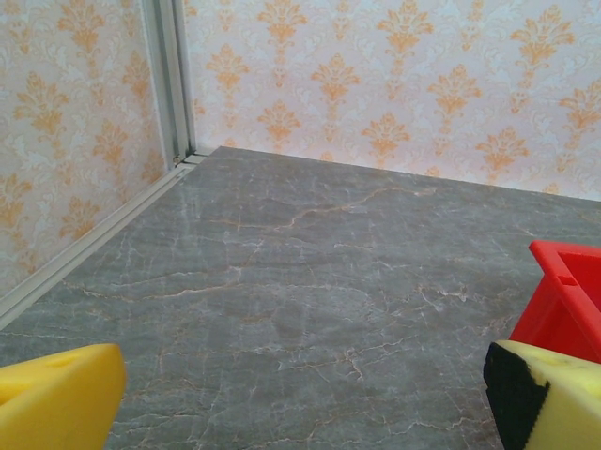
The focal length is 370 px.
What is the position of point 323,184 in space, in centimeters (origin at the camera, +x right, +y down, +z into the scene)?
(3.2, -4.9, 43.1)

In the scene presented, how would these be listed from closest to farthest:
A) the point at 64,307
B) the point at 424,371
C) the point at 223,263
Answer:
the point at 424,371 → the point at 64,307 → the point at 223,263

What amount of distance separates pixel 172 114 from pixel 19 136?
0.22 metres

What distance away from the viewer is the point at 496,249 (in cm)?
33.5

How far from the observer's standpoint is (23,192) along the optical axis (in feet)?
1.06

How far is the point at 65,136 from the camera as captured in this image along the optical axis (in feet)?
1.17

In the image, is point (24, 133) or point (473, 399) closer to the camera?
point (473, 399)

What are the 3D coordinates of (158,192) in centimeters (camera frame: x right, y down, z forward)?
(-15.0, -3.6, 40.1)

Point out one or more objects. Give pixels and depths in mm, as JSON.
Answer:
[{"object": "red containers", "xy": [565, 300], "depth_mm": 174}]

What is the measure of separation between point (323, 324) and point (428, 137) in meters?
0.31

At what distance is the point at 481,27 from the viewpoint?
392 millimetres

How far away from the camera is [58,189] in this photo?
360mm

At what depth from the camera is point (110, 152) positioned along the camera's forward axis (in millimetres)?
422

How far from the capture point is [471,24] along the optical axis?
15.48 inches

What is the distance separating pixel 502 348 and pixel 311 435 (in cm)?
13.9

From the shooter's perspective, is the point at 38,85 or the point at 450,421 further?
the point at 38,85

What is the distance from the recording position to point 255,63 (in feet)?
1.54

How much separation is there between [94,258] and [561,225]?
44.4 cm
